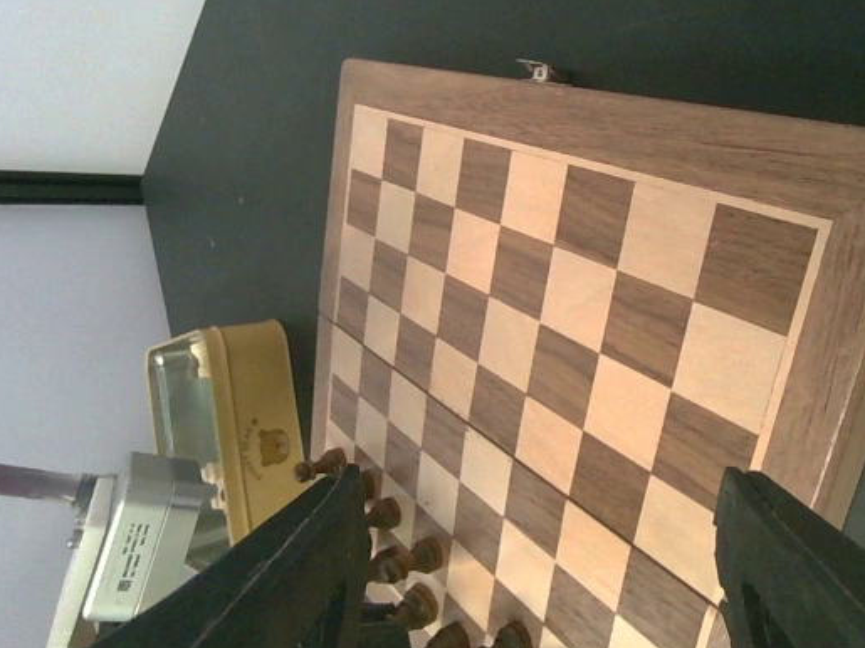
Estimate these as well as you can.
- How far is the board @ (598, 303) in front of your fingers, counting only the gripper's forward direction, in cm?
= 12.9
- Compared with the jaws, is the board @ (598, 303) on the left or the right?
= right
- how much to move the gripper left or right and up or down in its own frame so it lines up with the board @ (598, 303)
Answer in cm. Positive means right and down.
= [2.1, 3.4]
